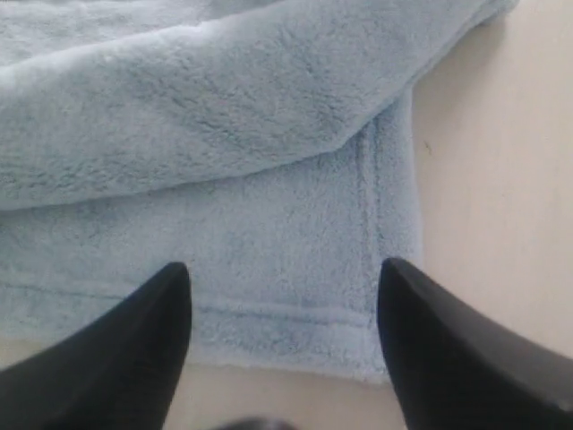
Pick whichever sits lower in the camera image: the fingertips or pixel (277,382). Pixel (277,382)
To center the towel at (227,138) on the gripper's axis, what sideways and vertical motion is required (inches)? Left by 0.8 in / up by 1.5 in
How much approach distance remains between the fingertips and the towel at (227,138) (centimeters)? 4.5 cm
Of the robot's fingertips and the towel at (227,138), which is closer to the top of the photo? The towel at (227,138)
